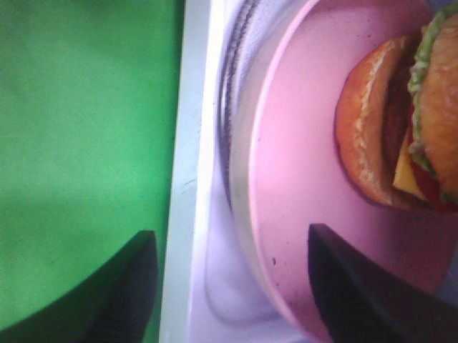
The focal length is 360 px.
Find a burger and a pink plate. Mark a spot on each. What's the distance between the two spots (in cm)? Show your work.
Burger: pixel (396, 110), depth ≈ 20.2 cm
Pink plate: pixel (290, 185), depth ≈ 20.2 cm
Gap across the image ≈ 7.3 cm
Depth gap = 20.2 − 20.2 = 0.0 cm
Distance = √(gap across the image² + depth gap²) = √(7.3² + 0.0²) = 7.3 cm
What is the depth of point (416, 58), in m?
0.17
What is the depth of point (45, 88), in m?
0.18
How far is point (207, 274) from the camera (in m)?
0.18
